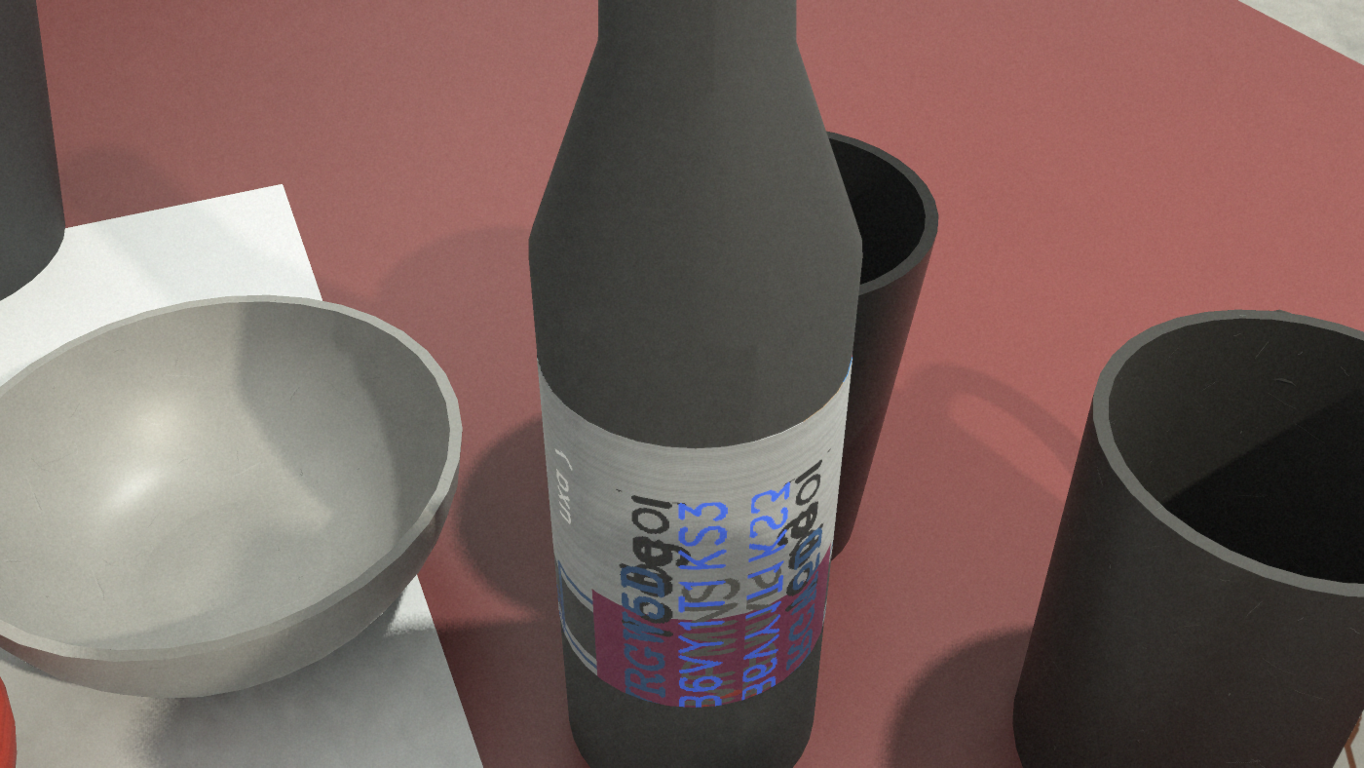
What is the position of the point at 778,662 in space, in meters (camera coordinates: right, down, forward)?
(0.020, 0.058, 0.294)

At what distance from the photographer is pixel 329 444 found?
393 millimetres

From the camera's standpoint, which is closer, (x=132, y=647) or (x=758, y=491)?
(x=758, y=491)

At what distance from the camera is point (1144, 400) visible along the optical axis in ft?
0.998

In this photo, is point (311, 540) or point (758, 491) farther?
point (311, 540)

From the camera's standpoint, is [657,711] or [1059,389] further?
[1059,389]

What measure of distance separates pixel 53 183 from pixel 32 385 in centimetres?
13.2

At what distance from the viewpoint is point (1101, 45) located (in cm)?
59.7

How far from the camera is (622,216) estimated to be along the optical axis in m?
0.225

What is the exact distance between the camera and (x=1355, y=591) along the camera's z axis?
240mm

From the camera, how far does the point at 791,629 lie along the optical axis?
28.9cm

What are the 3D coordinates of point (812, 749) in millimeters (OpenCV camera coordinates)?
(31, 87, 333)

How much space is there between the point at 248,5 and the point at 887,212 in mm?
392

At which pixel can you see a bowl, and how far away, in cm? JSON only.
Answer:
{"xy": [217, 492], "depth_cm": 38.8}

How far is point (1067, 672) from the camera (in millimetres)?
297

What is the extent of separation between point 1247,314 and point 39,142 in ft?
1.204

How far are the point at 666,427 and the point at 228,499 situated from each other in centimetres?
19.1

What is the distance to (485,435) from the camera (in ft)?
1.361
